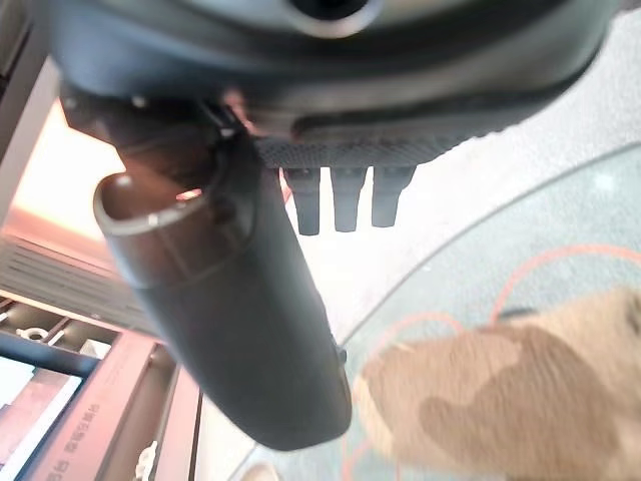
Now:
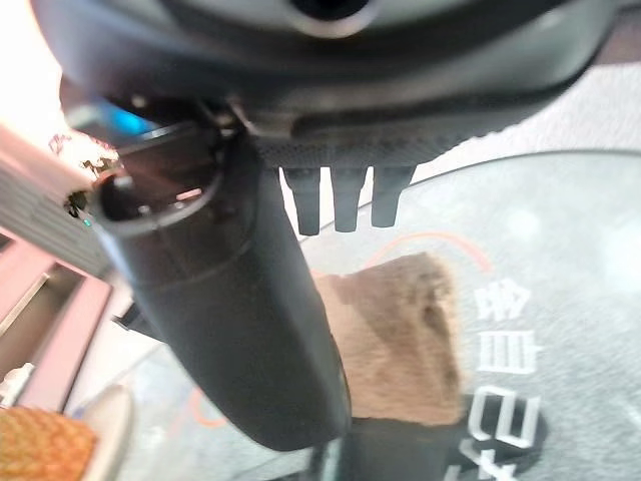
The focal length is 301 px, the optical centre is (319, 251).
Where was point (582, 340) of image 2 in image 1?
out of view
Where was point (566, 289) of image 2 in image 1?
out of view
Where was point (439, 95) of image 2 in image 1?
on the gripper
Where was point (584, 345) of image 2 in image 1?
out of view
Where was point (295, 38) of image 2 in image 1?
on the gripper
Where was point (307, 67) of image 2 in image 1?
on the gripper
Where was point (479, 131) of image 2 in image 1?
on the gripper
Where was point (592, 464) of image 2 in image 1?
out of view
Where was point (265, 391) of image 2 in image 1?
on the gripper
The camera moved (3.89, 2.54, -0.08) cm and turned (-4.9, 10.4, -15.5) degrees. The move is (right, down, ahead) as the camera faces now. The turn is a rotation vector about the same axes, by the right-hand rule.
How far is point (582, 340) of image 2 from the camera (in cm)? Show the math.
In image 1: out of view, so can't triangulate
Depth by eye ≈ 13.6 cm
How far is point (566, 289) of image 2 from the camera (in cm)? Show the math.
In image 1: out of view, so can't triangulate
Depth by eye ≈ 15.3 cm
